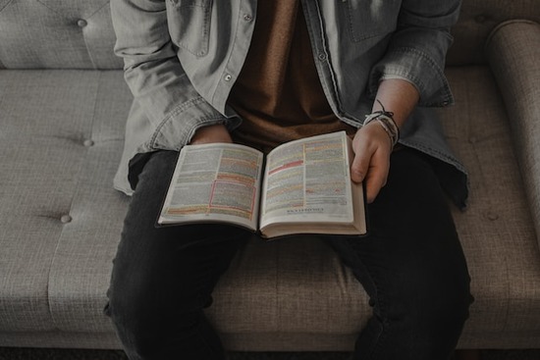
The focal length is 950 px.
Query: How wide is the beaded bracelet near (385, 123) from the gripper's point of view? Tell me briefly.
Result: That'd be about 5 cm.
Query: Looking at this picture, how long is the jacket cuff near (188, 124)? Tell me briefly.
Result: 13 cm, roughly.
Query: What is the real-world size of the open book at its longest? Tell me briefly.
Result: It measures roughly 26 cm.
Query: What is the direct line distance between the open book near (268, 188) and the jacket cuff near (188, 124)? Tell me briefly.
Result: Best guess: 19 cm.
